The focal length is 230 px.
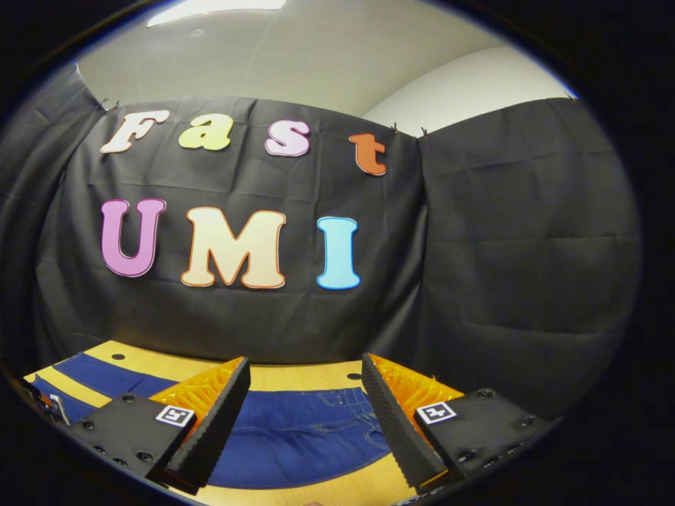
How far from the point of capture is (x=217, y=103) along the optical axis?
0.713 meters

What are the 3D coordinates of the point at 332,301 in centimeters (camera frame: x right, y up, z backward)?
(-1.4, -20.3, -81.9)

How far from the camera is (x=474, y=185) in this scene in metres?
0.854

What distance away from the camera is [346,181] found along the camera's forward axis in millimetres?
909

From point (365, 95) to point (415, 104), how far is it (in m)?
0.699

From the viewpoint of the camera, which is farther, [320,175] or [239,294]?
[320,175]

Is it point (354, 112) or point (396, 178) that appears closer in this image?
point (396, 178)

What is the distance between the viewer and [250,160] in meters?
0.758

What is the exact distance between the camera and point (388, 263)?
941mm

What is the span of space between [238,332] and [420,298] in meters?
0.845

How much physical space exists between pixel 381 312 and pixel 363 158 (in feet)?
2.612

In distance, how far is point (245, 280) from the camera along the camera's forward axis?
2.286 ft

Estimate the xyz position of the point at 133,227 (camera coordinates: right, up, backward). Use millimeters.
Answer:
(-715, 114, -547)

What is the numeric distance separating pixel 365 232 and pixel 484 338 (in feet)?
2.490

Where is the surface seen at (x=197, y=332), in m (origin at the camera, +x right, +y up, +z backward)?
(-0.474, -0.312, -0.616)

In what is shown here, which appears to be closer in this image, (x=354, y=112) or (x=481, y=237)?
(x=481, y=237)

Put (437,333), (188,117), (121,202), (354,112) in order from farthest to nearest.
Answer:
1. (354,112)
2. (437,333)
3. (188,117)
4. (121,202)

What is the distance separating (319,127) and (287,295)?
86.0 centimetres

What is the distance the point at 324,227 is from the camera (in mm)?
835

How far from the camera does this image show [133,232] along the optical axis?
0.546 meters

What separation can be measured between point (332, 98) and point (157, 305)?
8.305 feet

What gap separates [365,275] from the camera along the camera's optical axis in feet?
2.908

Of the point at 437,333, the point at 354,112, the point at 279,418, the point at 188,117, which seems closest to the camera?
the point at 279,418
